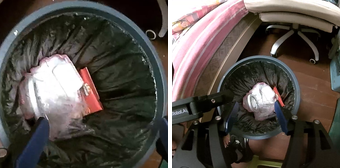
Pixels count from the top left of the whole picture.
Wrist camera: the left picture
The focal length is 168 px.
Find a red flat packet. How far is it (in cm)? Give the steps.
Pixel: (90, 89)
Edge pixels: (81, 68), (94, 112)
Size in pixels = sqrt((94 - 81)^2 + (112 - 68)^2) = 46 px
True size: about 11.7 cm
Distance = focal length * true size / size in pixels = 168 * 11.7 / 46 = 42.7 cm
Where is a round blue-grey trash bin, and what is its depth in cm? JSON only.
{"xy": [160, 71], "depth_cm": 27.9}
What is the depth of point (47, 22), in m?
0.22
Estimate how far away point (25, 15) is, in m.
0.47
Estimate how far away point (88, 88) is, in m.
0.42
